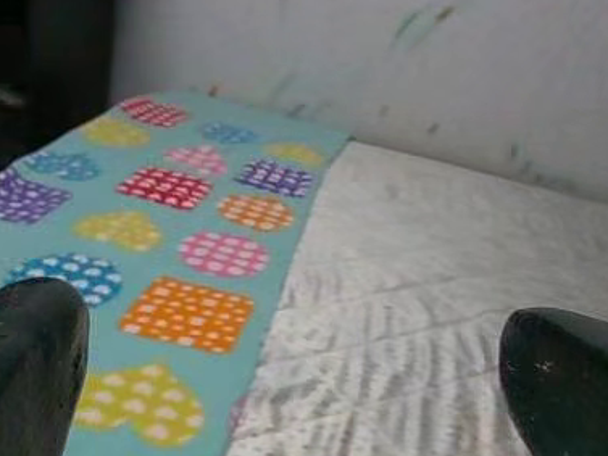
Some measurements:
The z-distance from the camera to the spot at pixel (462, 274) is 1004 mm.
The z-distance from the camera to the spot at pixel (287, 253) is 947 mm.
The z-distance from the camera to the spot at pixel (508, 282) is 1014 mm.
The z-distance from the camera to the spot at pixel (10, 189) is 936 mm.
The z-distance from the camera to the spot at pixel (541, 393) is 94 mm.
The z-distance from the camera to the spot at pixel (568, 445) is 86 mm.
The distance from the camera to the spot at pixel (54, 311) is 87 mm.
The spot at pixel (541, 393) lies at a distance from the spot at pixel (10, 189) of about 964 mm.
